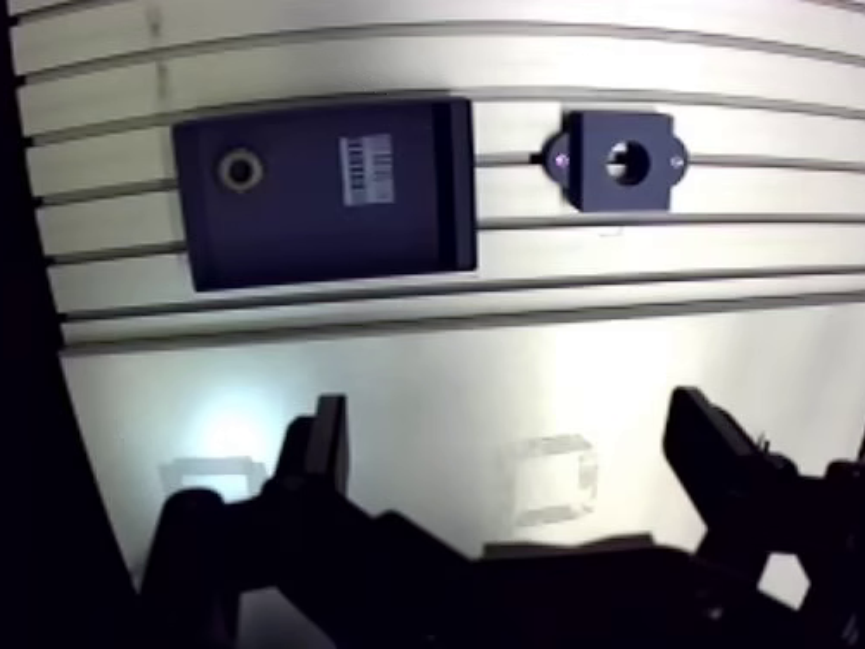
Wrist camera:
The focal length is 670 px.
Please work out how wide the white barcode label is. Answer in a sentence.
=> Edge to edge, the white barcode label spans 3.6 cm.
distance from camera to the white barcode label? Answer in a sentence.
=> In camera coordinates, the white barcode label has a depth of 46.6 cm.
